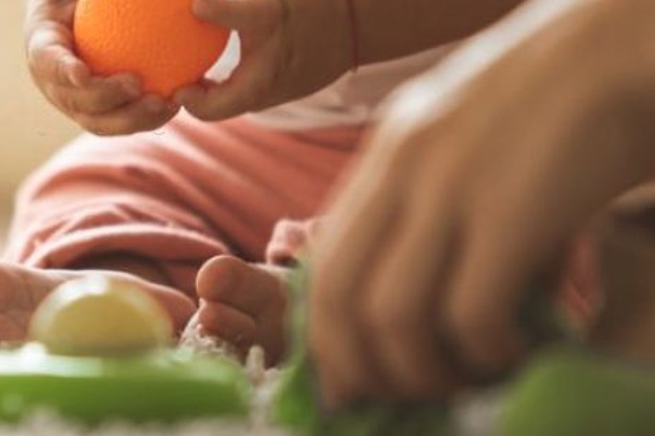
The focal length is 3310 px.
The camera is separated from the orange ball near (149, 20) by 118 cm.
